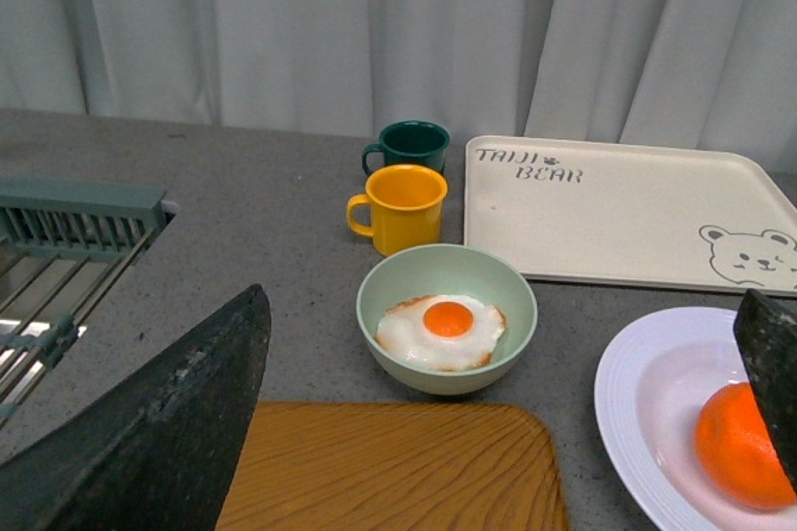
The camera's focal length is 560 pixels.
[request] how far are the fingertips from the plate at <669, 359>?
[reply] 37.3 centimeters.
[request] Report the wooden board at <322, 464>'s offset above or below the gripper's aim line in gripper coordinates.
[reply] 24.6 centimeters down.
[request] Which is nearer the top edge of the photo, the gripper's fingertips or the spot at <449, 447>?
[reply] The gripper's fingertips.
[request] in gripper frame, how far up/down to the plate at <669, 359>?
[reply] 24.8 centimeters down.
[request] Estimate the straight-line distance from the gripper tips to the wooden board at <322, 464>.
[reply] 29.6 centimeters.
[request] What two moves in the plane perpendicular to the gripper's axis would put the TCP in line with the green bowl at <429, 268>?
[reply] 2.4 centimeters left, then 21.3 centimeters down.
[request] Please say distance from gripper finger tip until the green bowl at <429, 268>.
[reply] 36.7 centimeters.
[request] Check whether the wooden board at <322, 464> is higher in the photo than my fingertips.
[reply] No.
